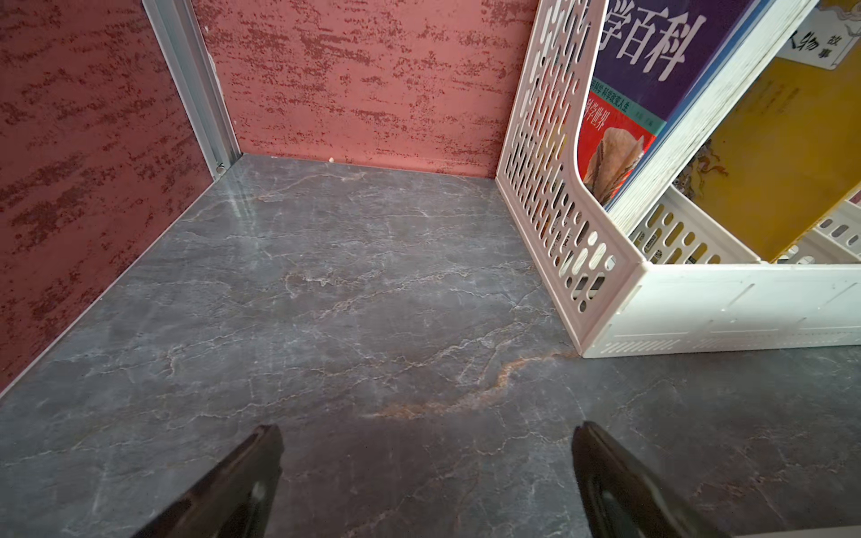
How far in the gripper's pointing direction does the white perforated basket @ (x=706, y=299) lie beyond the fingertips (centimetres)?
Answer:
10.4 centimetres
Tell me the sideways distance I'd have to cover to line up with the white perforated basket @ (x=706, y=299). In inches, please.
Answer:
right: 7.2 inches
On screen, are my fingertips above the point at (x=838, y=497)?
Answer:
yes
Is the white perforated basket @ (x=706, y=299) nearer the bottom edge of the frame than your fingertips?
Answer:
no
